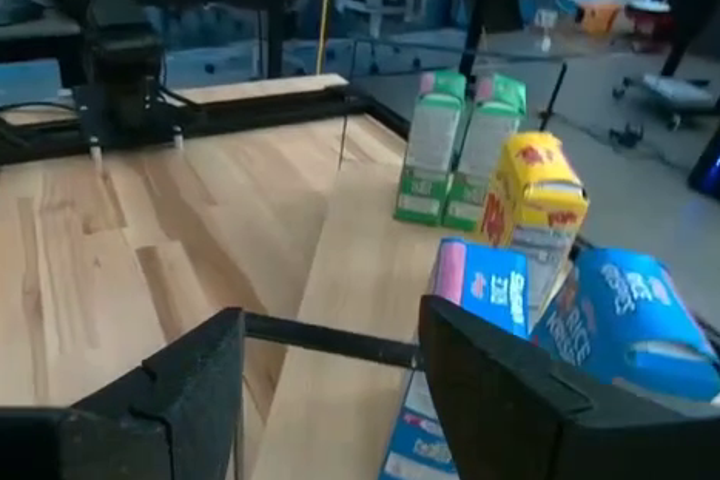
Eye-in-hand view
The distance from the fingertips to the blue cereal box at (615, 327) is 16 centimeters.
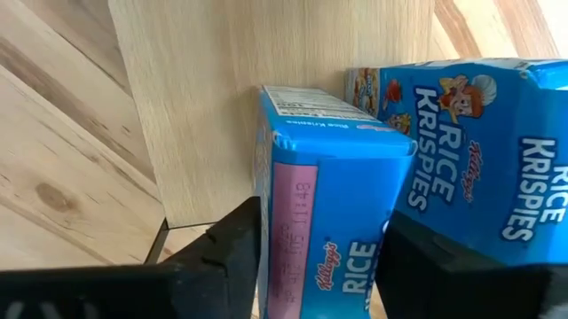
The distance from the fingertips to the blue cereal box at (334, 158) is 4 centimeters.
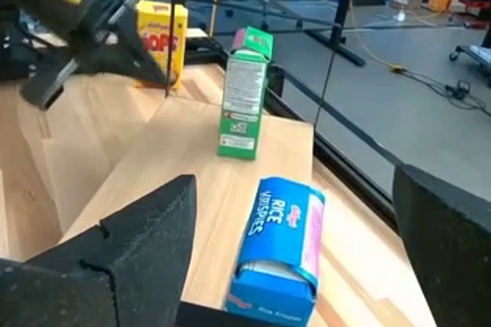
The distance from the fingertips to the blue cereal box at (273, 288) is 9 centimeters.
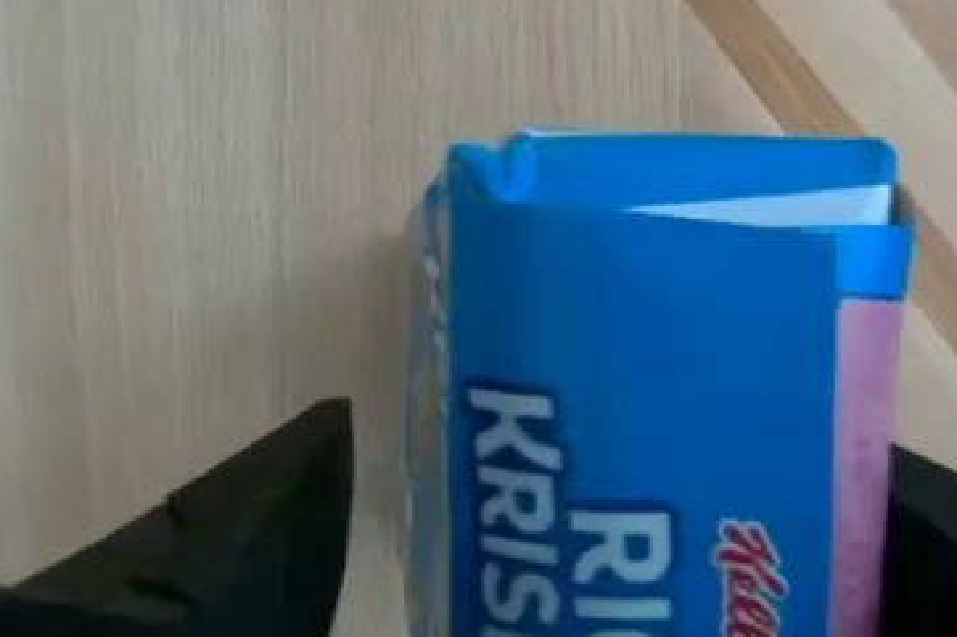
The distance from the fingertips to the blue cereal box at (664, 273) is 5 centimeters.
